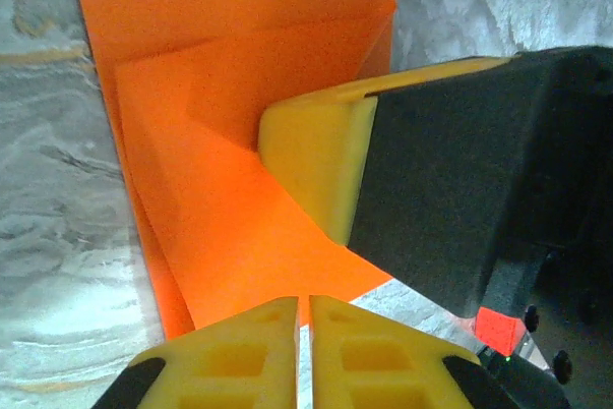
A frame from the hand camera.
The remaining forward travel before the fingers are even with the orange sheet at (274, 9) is 1.7 inches.
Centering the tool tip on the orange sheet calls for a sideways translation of 0.3 inches to the left.
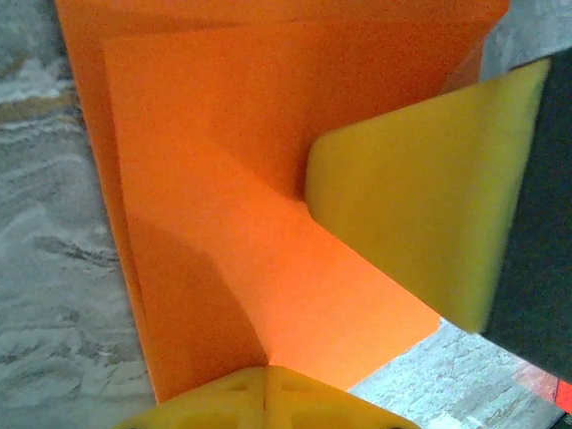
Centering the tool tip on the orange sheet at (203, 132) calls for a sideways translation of 0.4 inches to the left.
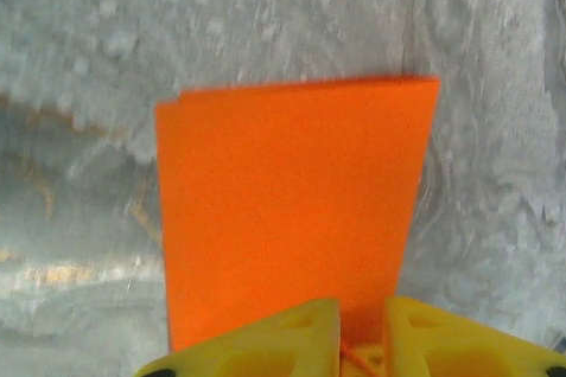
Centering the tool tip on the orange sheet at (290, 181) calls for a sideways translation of 0.8 inches to the left.
